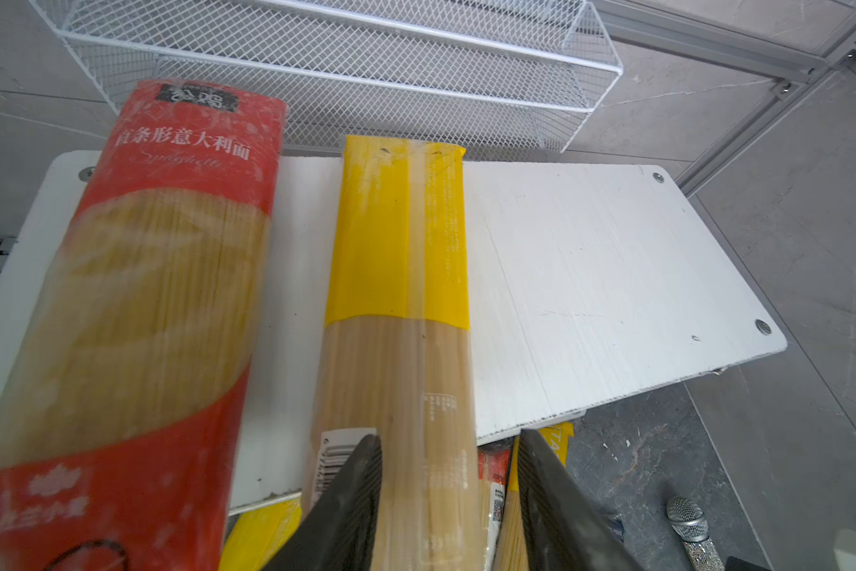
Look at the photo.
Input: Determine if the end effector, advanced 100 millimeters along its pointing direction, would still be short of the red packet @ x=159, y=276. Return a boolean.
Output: False
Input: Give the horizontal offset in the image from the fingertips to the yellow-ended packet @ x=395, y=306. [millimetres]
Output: 25 to the left
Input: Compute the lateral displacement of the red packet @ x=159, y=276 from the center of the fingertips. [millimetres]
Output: 126 to the left
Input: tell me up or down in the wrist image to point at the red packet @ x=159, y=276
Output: up
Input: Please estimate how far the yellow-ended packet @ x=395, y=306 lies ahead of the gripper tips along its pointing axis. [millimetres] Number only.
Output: 70
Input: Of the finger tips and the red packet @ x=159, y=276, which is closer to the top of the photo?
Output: The red packet @ x=159, y=276
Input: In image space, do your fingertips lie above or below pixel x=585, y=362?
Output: Below
